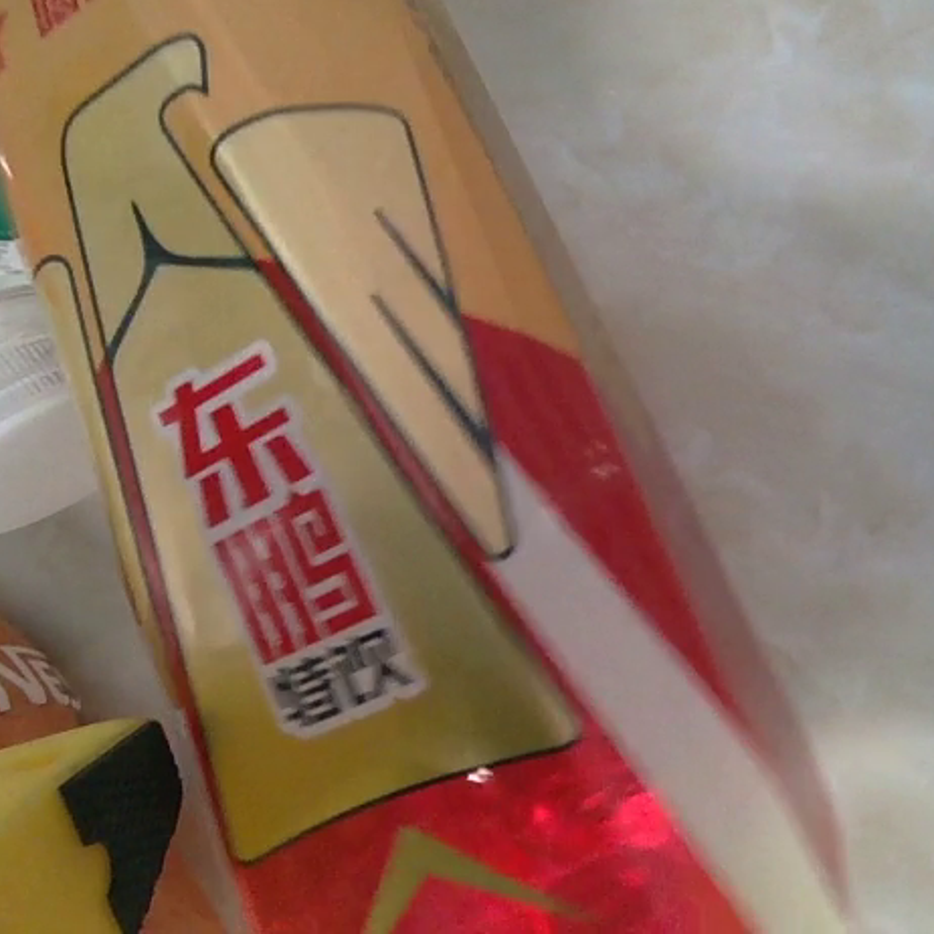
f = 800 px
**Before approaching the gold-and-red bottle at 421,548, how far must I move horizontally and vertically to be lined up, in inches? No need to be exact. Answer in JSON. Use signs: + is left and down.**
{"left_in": 1, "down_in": -1}

